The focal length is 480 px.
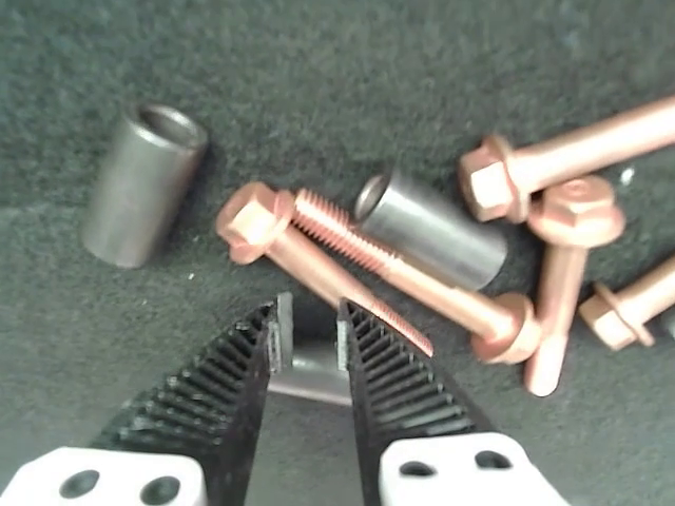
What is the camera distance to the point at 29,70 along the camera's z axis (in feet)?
0.312

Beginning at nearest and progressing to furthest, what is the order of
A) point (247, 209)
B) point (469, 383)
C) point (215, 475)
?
point (215, 475) → point (247, 209) → point (469, 383)

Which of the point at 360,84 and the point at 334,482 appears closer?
the point at 360,84

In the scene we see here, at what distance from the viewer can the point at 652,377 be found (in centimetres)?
13.4

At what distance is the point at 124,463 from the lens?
0.072 meters

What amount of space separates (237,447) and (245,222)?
0.045 metres

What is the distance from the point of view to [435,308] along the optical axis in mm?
116

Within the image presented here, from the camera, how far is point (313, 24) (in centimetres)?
8.9

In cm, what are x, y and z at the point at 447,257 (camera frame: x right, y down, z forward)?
(2.6, 0.2, 10.4)

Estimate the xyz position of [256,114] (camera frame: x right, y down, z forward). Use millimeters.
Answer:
(-15, -27, 98)

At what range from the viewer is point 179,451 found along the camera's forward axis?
80mm

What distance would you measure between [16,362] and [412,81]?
13.4 centimetres

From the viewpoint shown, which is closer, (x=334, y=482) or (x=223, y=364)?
(x=223, y=364)

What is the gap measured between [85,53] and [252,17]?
0.033 metres

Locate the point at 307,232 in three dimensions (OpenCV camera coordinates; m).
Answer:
(-0.005, -0.003, 0.112)

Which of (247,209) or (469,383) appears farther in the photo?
(469,383)

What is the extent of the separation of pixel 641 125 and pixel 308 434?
4.64 inches

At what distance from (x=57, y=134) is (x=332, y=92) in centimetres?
5.9

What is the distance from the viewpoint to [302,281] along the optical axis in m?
0.115

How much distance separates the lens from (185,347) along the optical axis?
134 millimetres

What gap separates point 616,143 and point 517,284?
4.1 cm

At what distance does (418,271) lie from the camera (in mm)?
111

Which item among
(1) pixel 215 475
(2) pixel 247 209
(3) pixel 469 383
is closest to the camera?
(1) pixel 215 475
